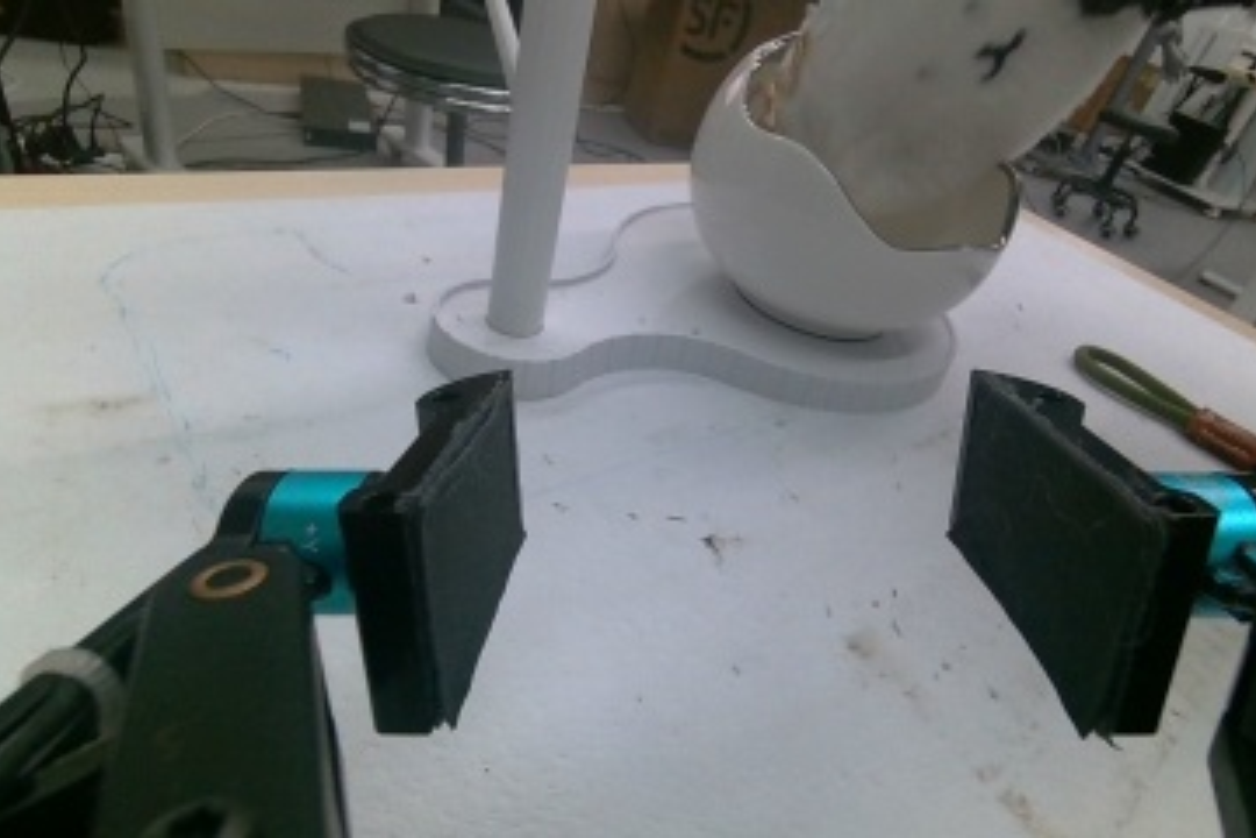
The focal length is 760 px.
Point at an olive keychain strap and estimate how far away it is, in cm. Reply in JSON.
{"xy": [1149, 392], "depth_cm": 38.3}
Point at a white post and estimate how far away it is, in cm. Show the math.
Location: (542, 197)
Edge pixels: (508, 162), (567, 171)
Span in pixels = sqrt((567 - 508)**2 + (171 - 162)**2) = 60 px
Physical span ~ 1.8 cm
Distance = focal length * physical span / span in pixels = 760 * 1.8 / 60 = 22.8 cm
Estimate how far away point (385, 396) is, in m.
0.246
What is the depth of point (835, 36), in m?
0.274
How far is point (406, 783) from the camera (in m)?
0.152
